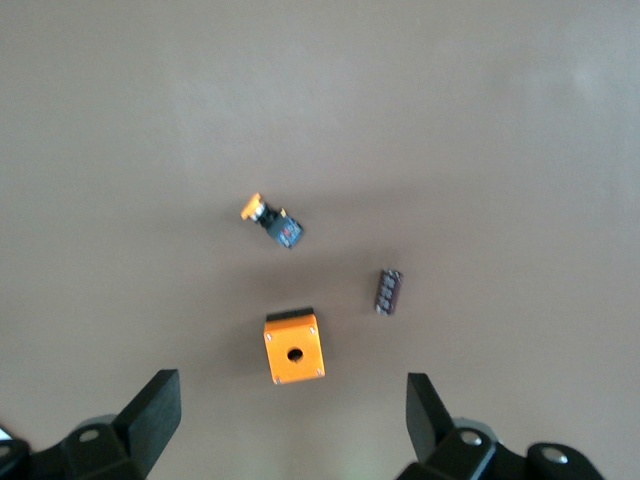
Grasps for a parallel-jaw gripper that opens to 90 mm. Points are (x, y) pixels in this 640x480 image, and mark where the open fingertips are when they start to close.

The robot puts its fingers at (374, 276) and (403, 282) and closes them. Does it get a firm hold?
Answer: Yes

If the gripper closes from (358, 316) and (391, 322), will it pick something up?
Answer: No

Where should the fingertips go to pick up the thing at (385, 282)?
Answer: [[370, 287], [402, 291]]

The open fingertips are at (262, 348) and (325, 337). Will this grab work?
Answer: Yes

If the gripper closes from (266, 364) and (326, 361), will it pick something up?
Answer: Yes

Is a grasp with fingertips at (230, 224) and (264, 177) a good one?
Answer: No

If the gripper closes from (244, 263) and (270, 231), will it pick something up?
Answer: No

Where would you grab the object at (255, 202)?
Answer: [[262, 236], [285, 201]]

